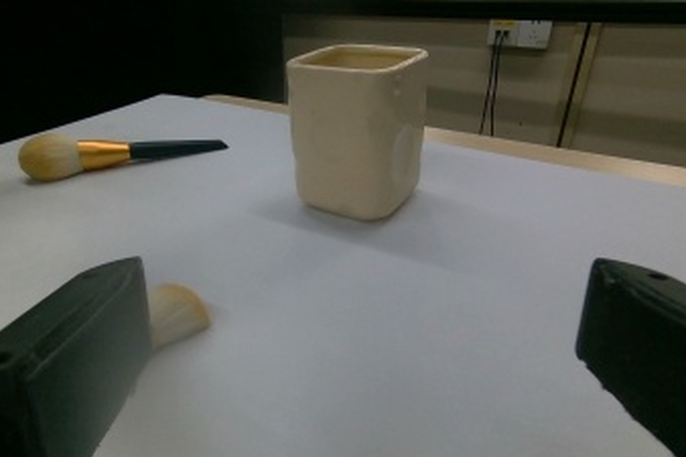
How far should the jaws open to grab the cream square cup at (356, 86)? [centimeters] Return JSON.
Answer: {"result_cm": 9.6}
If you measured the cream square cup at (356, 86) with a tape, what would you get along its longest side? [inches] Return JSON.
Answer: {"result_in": 5.3}
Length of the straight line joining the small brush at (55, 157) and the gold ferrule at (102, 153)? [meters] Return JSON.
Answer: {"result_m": 0.040}
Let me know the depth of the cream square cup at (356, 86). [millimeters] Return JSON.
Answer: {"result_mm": 270}
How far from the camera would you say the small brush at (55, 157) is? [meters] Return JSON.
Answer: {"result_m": 0.406}
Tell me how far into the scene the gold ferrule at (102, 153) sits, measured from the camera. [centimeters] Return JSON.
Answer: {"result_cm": 42.8}
